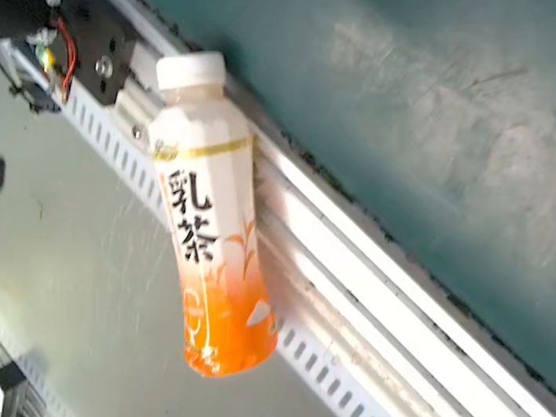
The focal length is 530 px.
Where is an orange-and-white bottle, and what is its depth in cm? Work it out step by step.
Position in the image: (197, 134)
Opposite edges: (187, 53), (239, 371)
Size in the image = sqrt((239 - 187)**2 + (371 - 53)**2) = 322 px
Actual size ~ 18.2 cm
Distance = focal length * actual size / size in the image = 530 * 18.2 / 322 = 30.0 cm
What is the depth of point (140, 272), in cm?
43.3
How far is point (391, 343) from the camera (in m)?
0.323
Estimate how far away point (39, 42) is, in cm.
41.9
